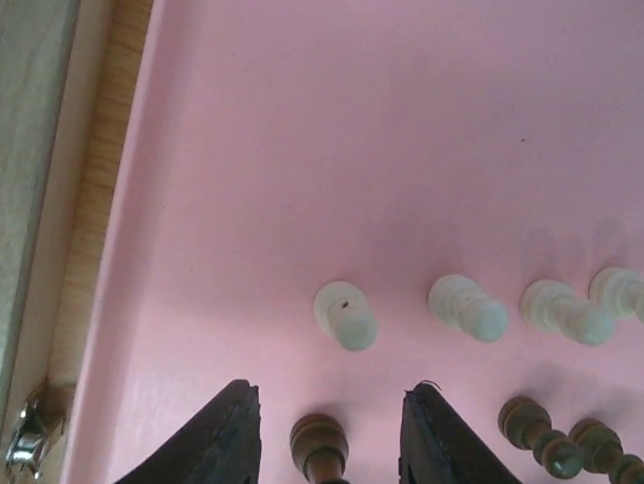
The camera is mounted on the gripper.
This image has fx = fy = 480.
Prompt: What depth would a depth sensor at the camera report for pixel (x=414, y=151)? In millimetres, please. Reply in plain English.
Response: It's about 139 mm away.

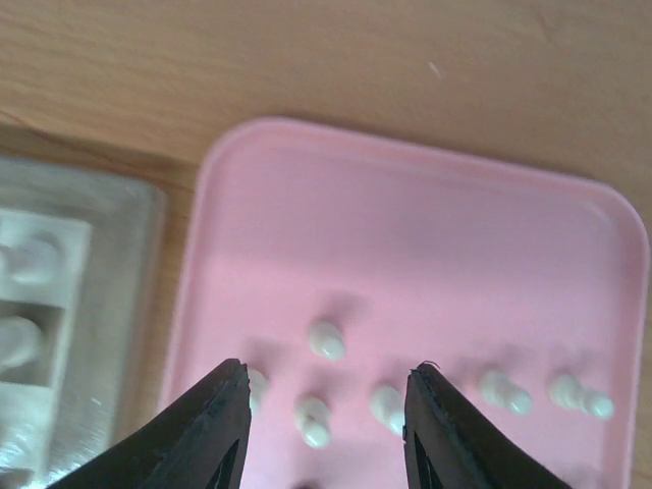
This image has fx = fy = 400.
Prompt: What depth would a depth sensor at the camera report for pixel (x=143, y=254)? In millimetres, please. Reply in plain English.
Response: It's about 158 mm away.

